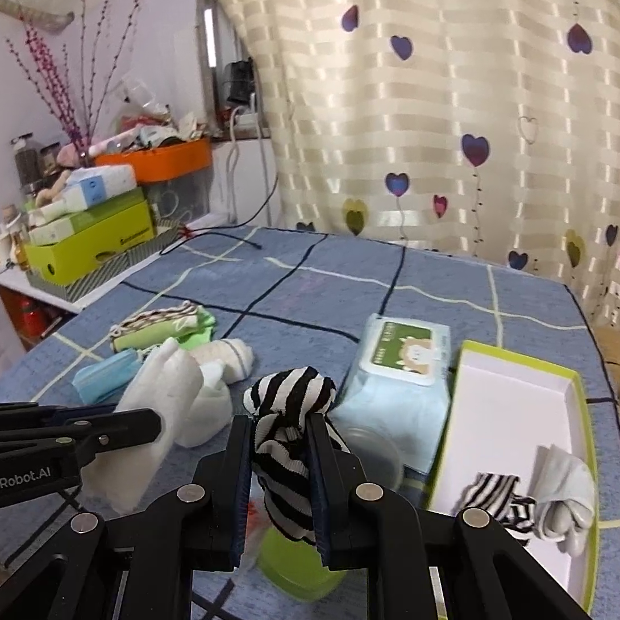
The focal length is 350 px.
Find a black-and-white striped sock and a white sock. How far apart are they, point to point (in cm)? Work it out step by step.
Black-and-white striped sock: pixel (280, 400), depth: about 12.6 cm
White sock: pixel (233, 352), depth: about 34.7 cm
Offset across the image: about 4.4 cm
Depth offset = 34.7 - 12.6 = 22.1 cm
Straight-line distance = sqrt(offset across the image^2 + depth offset^2) = sqrt(4.4^2 + 22.1^2) = 22.5 cm
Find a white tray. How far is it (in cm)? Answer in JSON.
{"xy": [517, 406], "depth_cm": 29.6}
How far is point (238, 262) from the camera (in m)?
0.599
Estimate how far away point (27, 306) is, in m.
0.932
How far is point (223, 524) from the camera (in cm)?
7.1
